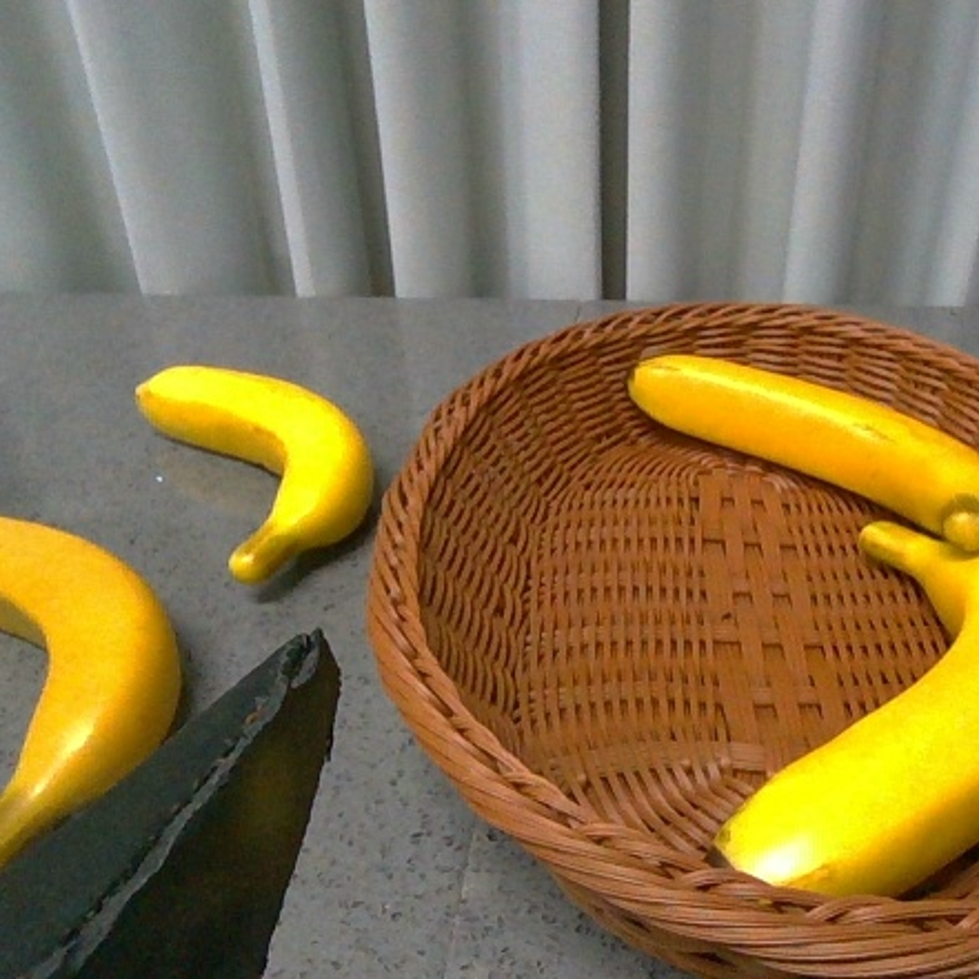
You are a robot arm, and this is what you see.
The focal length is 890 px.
If this photo were printed on thin paper and viewed from the back against a light, which side would the bent banana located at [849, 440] be on, left or right? Answer: left
Which way should the gripper drift, left or right, to steer clear of the bent banana? Answer: left
